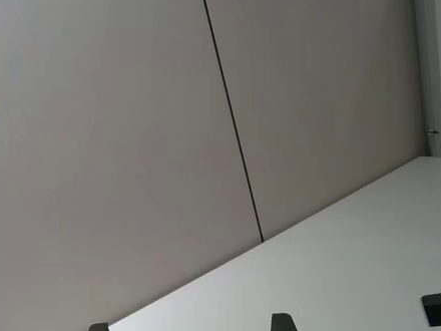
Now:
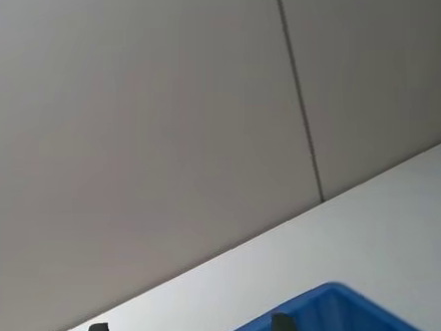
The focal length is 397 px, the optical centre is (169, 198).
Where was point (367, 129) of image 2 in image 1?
[295, 174]
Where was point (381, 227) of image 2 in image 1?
[312, 271]
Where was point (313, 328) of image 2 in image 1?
out of view
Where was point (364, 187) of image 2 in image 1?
[295, 229]
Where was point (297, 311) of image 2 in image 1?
out of view
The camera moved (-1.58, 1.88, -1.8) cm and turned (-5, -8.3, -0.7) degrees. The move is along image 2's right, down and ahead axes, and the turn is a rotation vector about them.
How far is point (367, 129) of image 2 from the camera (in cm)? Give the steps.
Same point in image 1: (295, 174)
Lens distortion: small
Corrected for the turn = (295, 174) rotated by (5, 8.3, 0.7) degrees = (364, 138)
Parallax in y = 138 - 129 = 9 px, too small to triangulate
Estimated depth ≈ 66.9 cm
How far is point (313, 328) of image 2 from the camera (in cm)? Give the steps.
Same point in image 1: out of view, so can't triangulate
Estimated depth ≈ 35.8 cm
